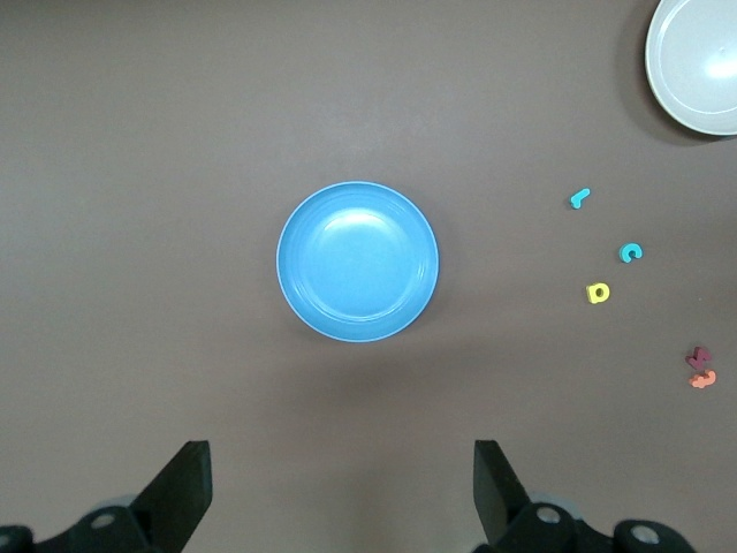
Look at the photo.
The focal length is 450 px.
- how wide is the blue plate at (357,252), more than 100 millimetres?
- Yes
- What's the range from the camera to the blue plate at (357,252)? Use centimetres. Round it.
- 56 centimetres
